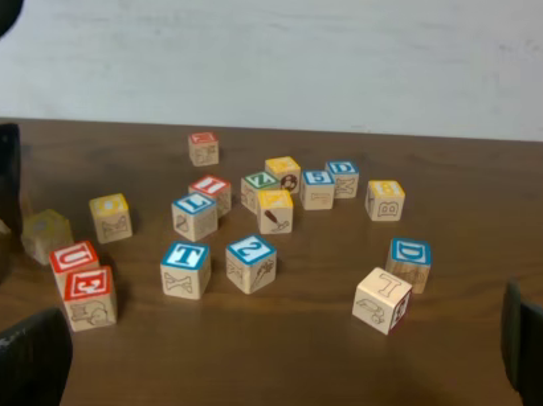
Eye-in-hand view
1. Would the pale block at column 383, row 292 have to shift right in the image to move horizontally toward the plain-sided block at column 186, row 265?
no
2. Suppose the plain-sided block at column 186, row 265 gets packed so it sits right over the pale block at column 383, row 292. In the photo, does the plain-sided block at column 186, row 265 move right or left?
right
